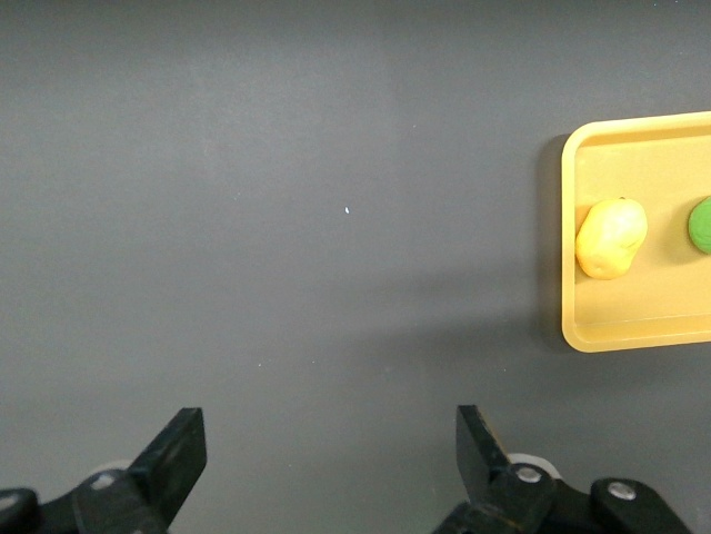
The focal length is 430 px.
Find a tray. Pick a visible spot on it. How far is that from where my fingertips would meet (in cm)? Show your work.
Where the fingertips would meet: at (331, 434), depth: about 16.4 cm
Tray: at (652, 160), depth: about 48.7 cm
Ahead = object depth - fingertip depth = 48.7 - 16.4 = 32.3 cm
Right of the fingertips: about 34.5 cm
Down from the fingertips: about -18.9 cm
Total distance = sqrt(ahead^2 + right^2 + down^2) = sqrt(32.3^2 + 34.5^2 + (-18.9)^2) = 50.9 cm
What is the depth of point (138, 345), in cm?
52.3
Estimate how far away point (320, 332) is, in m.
0.523
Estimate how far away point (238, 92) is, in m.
0.470
